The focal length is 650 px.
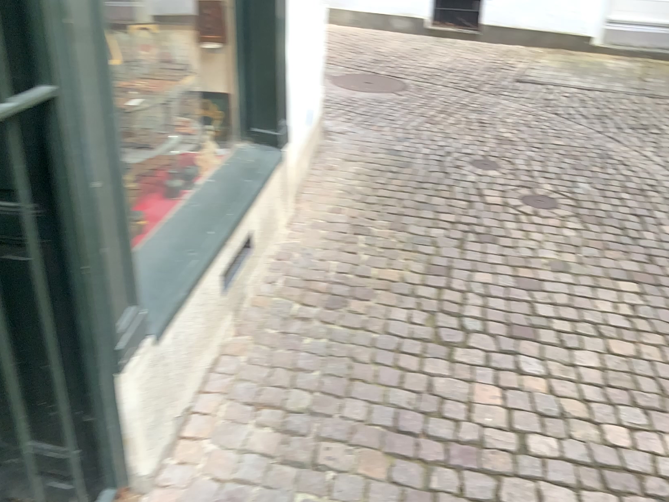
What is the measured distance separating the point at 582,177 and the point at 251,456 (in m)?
3.10

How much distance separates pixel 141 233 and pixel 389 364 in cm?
98

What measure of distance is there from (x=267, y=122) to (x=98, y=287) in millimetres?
1740

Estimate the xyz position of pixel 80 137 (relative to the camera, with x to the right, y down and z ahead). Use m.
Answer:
(-0.51, -0.23, 1.31)

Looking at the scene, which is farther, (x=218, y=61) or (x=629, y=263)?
(x=629, y=263)

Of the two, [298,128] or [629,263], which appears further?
[298,128]

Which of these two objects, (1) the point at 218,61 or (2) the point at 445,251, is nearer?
(1) the point at 218,61

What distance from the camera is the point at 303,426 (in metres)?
2.01

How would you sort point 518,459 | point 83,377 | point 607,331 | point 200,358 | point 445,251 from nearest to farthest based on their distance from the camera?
point 83,377, point 518,459, point 200,358, point 607,331, point 445,251

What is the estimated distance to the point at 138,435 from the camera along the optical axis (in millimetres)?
1690

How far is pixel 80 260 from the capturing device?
140 cm

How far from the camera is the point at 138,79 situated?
257 cm

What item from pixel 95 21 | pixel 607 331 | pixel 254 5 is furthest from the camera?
pixel 254 5

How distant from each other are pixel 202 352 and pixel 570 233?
2128mm

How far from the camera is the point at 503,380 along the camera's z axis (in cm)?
229

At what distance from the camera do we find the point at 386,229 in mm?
3303

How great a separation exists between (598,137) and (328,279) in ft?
10.3

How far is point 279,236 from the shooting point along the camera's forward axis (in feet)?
10.3

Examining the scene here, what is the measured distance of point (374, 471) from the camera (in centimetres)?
187

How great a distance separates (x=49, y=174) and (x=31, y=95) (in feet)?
0.78

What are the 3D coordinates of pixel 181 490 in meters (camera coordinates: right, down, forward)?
(-0.41, 0.64, 1.74)

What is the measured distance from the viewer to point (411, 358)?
2.36 m

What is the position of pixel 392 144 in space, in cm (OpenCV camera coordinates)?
(40, -73, 450)
